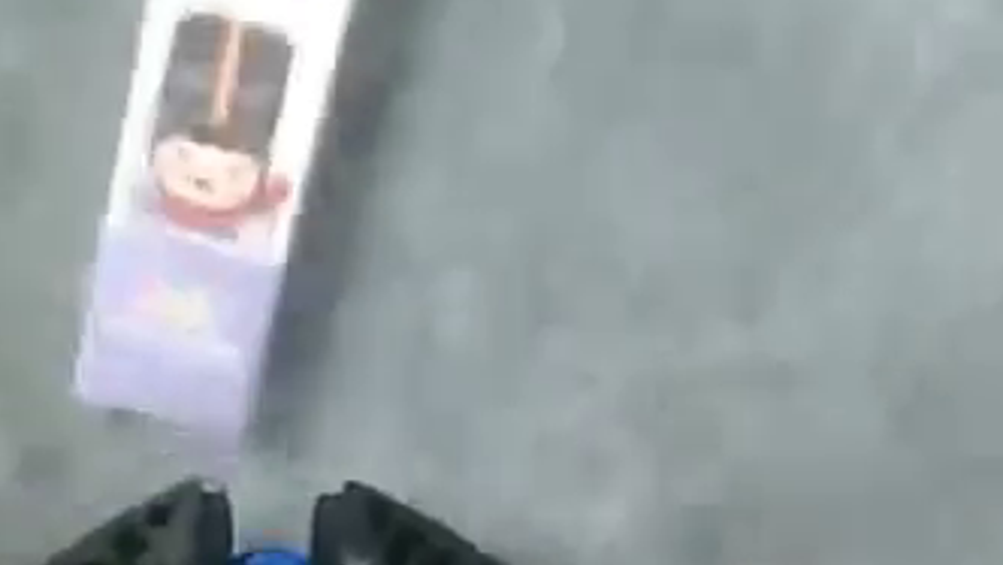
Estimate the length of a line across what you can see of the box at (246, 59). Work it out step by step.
Physical size ≈ 1.6 cm
Endpoints: (140, 39), (330, 76)
Size in the image = √((330 - 140)² + (76 - 39)²) = 194 px
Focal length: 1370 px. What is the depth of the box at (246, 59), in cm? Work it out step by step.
Depth = focal length × physical size / size in the image = 1370 × 1.6 / 194 = 11.3 cm
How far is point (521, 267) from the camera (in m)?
0.133
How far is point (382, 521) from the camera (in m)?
0.129
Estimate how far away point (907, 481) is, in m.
0.139
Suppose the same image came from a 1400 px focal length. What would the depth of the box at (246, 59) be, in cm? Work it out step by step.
Depth = focal length × physical size / size in the image = 1400 × 1.6 / 194 = 11.5 cm
